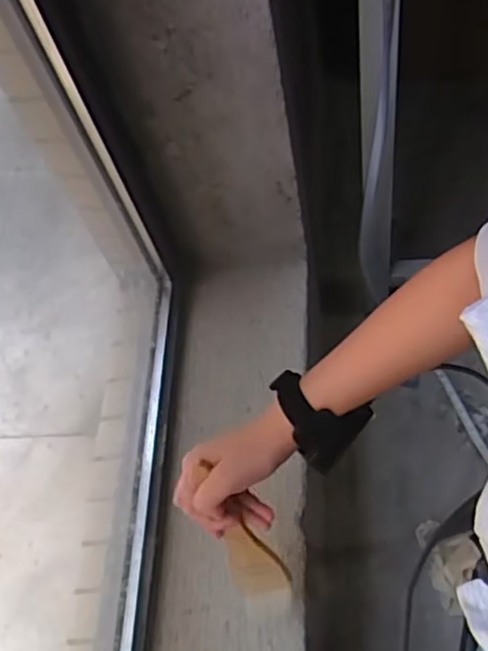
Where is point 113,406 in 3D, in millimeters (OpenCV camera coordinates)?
(-151, 100, 818)

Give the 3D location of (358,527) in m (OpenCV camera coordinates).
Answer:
(0.171, 0.299, 0.942)

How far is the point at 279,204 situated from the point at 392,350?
13.26 inches

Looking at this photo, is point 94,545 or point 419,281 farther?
point 94,545

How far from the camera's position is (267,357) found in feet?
2.511

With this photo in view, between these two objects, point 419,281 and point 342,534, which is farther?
point 342,534

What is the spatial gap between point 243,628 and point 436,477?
448mm

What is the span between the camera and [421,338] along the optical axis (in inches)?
17.93

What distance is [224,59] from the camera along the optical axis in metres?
0.593

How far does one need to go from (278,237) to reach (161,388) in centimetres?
22.4

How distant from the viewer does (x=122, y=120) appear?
66.5 centimetres

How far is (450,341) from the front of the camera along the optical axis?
454 millimetres

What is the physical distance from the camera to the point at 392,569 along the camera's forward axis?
0.875 m

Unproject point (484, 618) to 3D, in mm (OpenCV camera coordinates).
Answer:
(156, 191, 398)

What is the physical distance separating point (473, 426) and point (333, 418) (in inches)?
22.88

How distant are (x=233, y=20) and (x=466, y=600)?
0.479 metres

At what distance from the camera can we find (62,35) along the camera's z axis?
0.589 m

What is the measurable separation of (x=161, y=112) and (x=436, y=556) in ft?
2.177

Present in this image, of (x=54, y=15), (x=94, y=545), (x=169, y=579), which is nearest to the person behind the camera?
(x=54, y=15)

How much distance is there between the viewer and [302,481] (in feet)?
2.238

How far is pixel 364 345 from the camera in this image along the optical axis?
470 millimetres

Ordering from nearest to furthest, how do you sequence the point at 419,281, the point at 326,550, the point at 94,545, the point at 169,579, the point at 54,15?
the point at 419,281, the point at 54,15, the point at 169,579, the point at 94,545, the point at 326,550

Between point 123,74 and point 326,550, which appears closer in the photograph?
point 123,74
